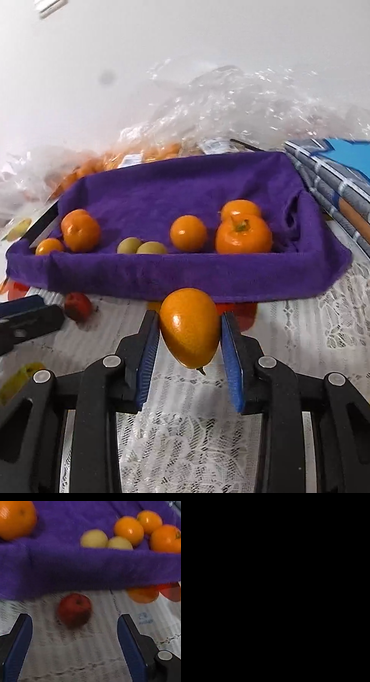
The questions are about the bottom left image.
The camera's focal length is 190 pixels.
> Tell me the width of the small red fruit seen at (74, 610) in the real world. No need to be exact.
1 in
